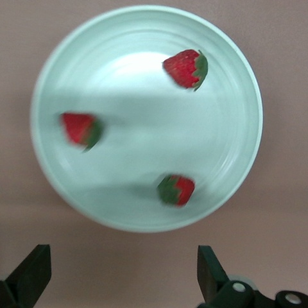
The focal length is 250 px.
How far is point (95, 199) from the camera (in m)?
0.248
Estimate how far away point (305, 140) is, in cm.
24.2
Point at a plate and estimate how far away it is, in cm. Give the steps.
Position in the image: (126, 83)
Edge pixels: (31, 118), (262, 118)
Size in the image = 262 - 31 = 231 px
Actual size ≈ 19.7 cm
Depth = focal length × actual size / size in the image = 250 × 19.7 / 231 = 21.3 cm
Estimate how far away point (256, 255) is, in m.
0.285
